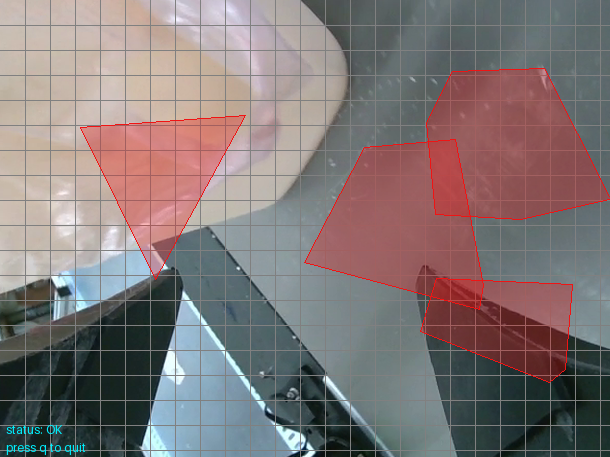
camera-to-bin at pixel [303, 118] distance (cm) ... 29.4
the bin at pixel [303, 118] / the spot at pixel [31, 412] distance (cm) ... 25.6
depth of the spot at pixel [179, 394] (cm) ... 62.9
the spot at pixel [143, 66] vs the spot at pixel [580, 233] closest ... spot at pixel [143, 66]
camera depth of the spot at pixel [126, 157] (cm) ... 19.7
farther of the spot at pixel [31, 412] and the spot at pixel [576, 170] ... spot at pixel [576, 170]
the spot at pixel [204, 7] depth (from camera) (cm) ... 17.4
